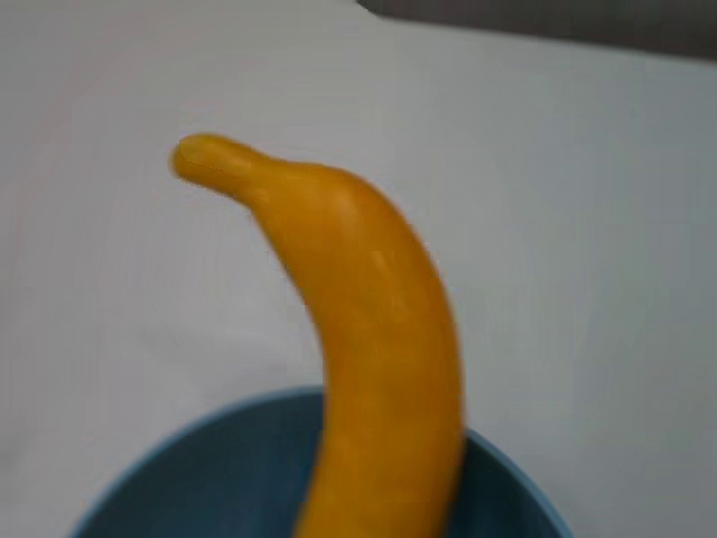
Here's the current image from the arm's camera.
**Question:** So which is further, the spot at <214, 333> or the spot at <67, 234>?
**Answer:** The spot at <67, 234>.

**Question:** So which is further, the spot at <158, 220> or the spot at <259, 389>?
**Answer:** The spot at <158, 220>.

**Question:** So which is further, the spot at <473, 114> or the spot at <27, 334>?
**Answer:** The spot at <473, 114>.

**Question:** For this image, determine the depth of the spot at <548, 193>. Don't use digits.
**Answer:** Thirty-six centimetres.

